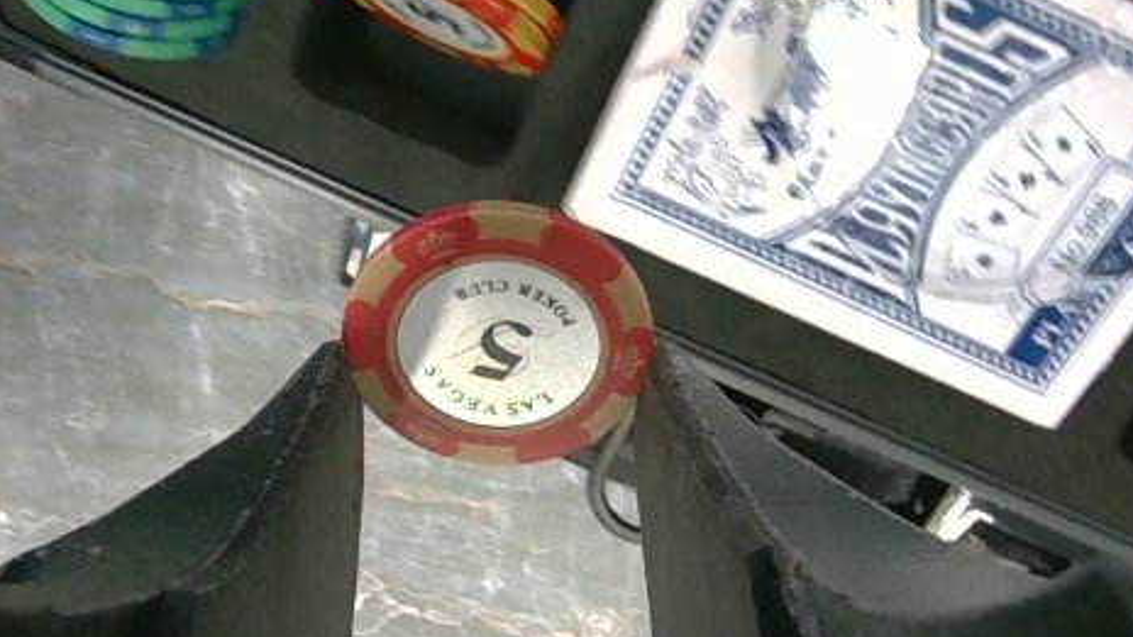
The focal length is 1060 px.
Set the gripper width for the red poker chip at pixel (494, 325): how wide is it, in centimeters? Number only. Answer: 3.9
